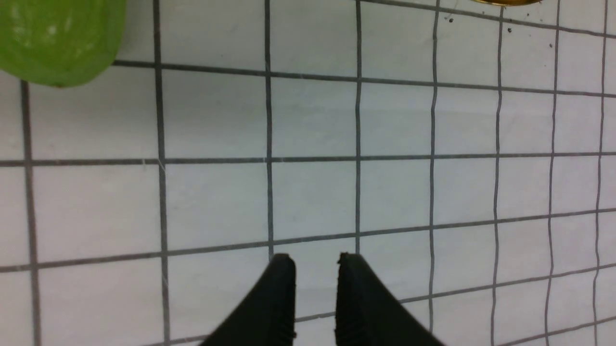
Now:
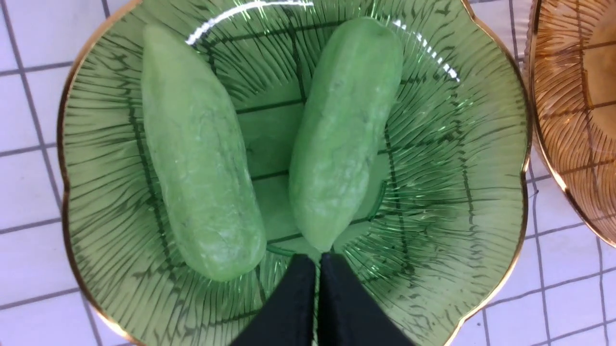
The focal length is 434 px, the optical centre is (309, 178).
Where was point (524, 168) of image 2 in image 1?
out of view
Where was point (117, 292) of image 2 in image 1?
out of view
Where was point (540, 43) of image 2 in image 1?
out of view
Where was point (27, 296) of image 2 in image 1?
out of view
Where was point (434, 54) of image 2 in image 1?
out of view
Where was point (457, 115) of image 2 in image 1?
out of view
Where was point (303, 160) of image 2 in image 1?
out of view
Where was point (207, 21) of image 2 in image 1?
out of view
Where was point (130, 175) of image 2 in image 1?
out of view
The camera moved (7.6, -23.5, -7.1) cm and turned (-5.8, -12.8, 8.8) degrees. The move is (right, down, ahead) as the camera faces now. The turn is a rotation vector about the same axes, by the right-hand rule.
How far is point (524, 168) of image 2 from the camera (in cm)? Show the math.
Same point in image 1: out of view, so can't triangulate
Estimated depth ≈ 25.1 cm
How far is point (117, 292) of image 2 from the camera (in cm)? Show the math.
Same point in image 1: out of view, so can't triangulate
Estimated depth ≈ 21.7 cm
